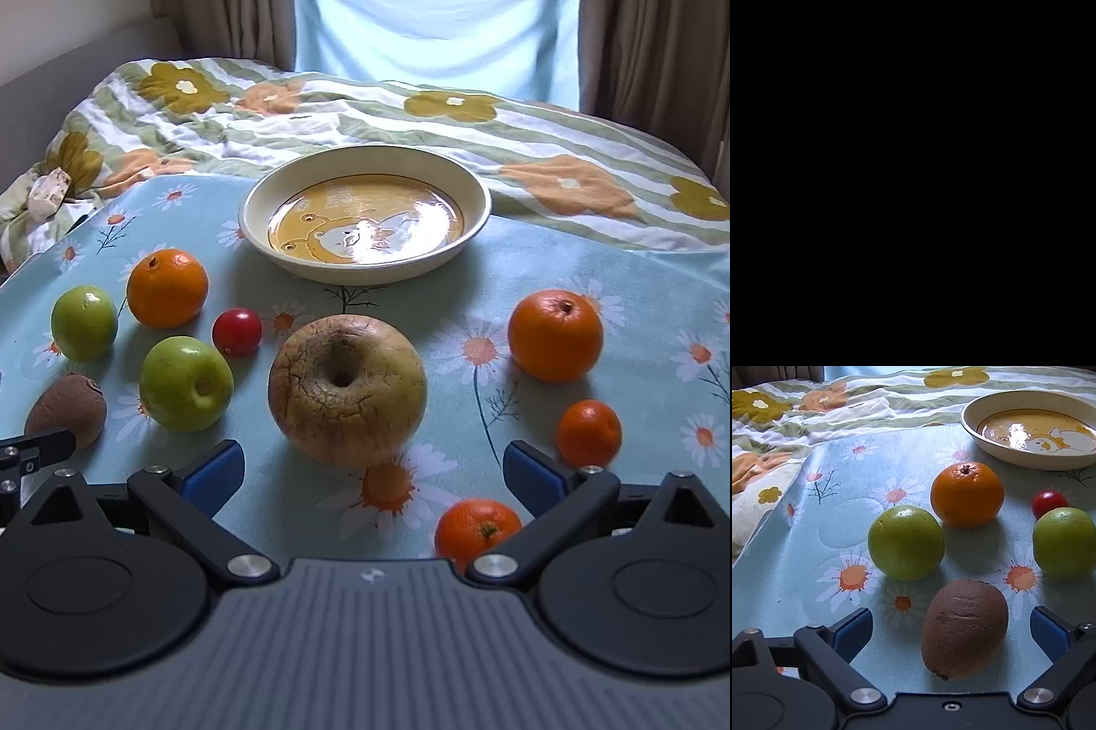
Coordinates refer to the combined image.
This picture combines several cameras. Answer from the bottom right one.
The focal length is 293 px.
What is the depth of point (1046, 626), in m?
0.127
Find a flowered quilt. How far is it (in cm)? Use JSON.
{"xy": [761, 431], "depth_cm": 89.9}
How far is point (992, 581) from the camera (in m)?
0.217
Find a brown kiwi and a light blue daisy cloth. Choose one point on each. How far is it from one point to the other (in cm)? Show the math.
Brown kiwi: pixel (965, 628), depth ≈ 15.7 cm
Light blue daisy cloth: pixel (831, 525), depth ≈ 27.8 cm
Offset across the image ≈ 14.5 cm
Depth offset = 27.8 - 15.7 = 12.1 cm
Straight-line distance = √(offset across the image² + depth offset²) = √(14.5² + 12.1²) = 18.9 cm
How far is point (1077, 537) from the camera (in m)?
0.181
